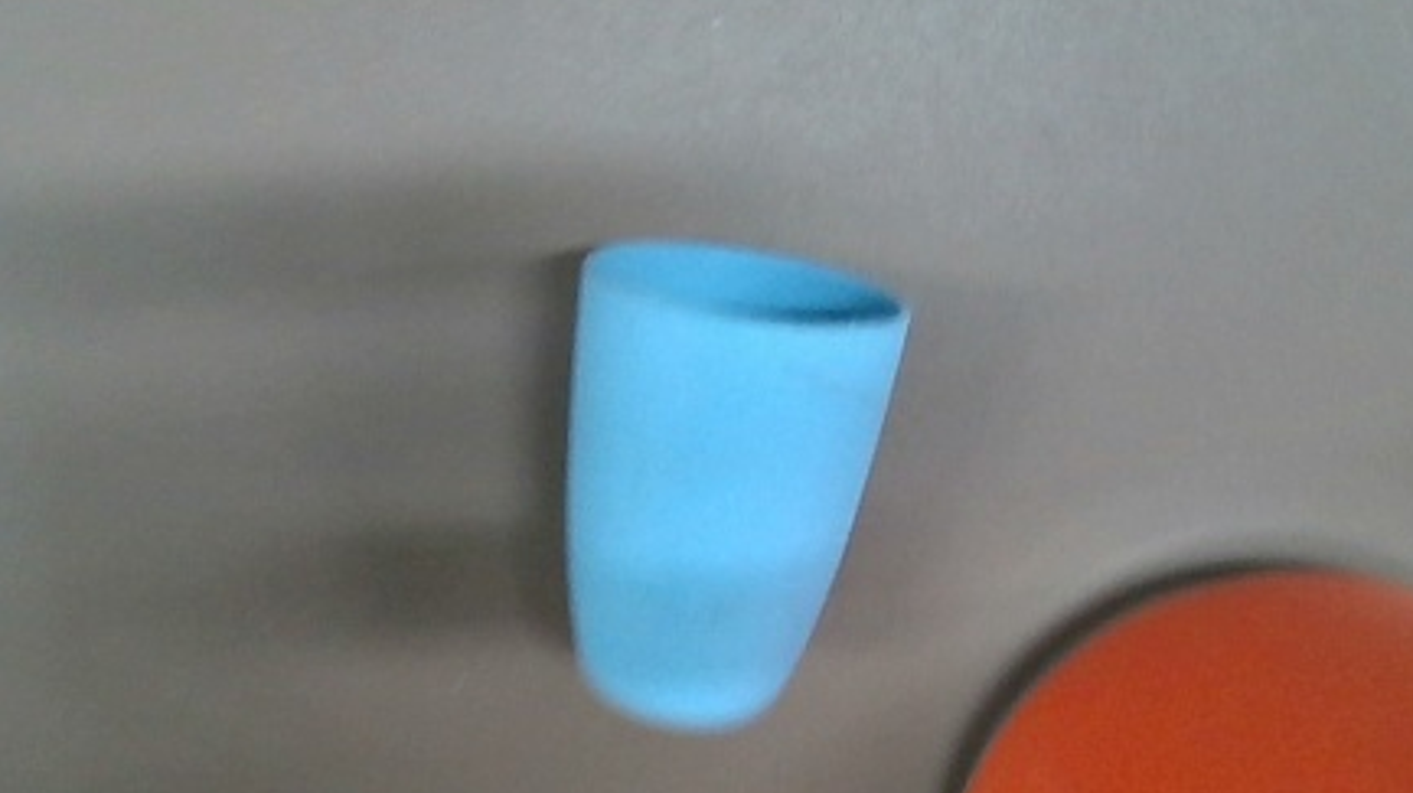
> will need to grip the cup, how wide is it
That'd be about 0.070 m.
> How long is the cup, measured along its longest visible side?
About 0.123 m, I think.
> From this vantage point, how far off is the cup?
Around 0.277 m.
